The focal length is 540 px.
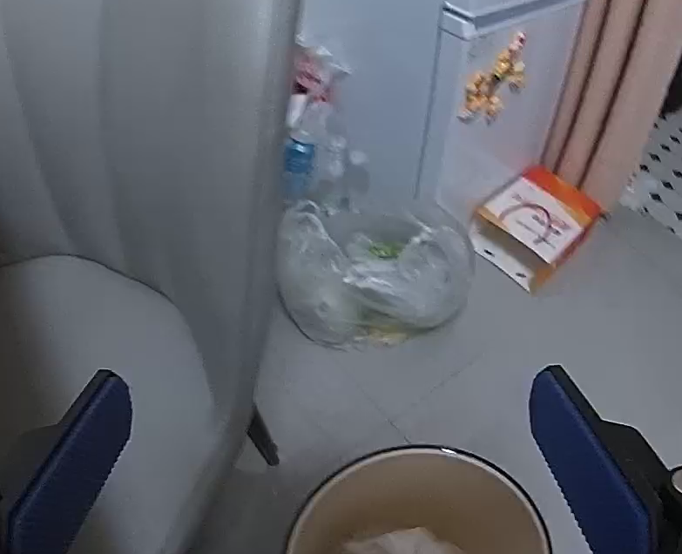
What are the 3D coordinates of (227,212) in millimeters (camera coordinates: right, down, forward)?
(-75, -42, 348)

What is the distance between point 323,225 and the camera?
93.1 centimetres

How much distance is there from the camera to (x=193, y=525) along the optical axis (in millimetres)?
435

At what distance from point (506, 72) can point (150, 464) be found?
32.97 inches

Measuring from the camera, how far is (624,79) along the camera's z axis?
987 millimetres

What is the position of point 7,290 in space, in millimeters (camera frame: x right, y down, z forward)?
(-393, 24, 546)

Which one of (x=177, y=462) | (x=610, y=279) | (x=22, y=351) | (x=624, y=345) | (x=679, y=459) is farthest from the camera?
(x=610, y=279)

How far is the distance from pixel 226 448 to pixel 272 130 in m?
0.305

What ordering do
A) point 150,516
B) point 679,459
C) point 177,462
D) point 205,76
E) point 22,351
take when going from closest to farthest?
point 205,76 < point 150,516 < point 177,462 < point 22,351 < point 679,459

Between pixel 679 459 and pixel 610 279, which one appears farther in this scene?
pixel 610 279

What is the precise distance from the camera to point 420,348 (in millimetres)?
1047

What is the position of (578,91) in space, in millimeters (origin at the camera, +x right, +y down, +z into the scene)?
(555, -419, 1101)

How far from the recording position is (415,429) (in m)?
0.939

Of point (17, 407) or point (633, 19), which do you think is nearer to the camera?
point (17, 407)

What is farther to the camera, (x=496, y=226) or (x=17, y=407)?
(x=496, y=226)

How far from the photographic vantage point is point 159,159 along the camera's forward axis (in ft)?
1.422

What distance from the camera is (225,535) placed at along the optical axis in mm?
802

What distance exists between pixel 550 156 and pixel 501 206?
24.2cm

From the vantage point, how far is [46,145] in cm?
49.6

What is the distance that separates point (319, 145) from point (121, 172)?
0.548 meters

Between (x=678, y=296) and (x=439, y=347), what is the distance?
653 millimetres

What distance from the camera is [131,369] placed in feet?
1.646

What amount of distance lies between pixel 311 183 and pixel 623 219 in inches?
34.88
